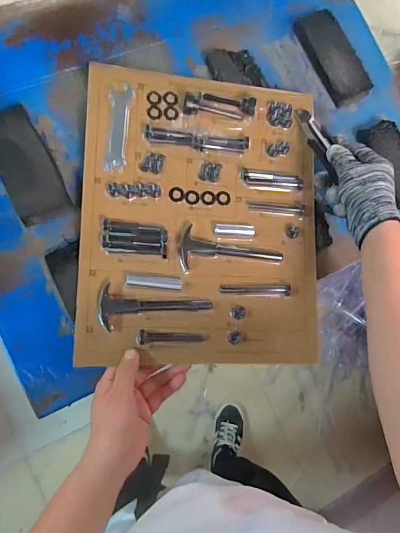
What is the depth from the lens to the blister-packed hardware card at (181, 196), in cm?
51.8
